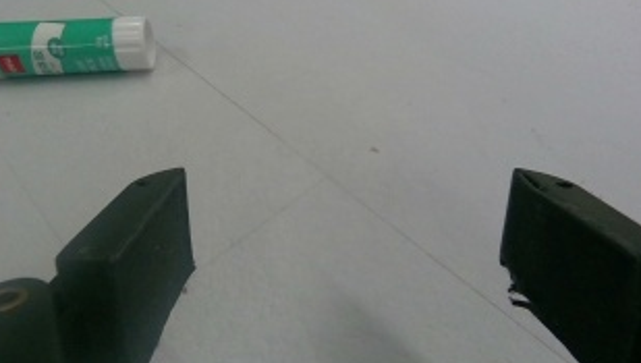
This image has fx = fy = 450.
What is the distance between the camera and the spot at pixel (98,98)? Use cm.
20.8 centimeters.

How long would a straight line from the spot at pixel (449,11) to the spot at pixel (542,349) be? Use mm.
202 millimeters.

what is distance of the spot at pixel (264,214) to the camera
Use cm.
16.9 centimeters.

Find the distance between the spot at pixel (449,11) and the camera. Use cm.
27.2 centimeters.

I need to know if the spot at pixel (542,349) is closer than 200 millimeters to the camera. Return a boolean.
True

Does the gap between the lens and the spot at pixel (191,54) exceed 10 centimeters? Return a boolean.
True

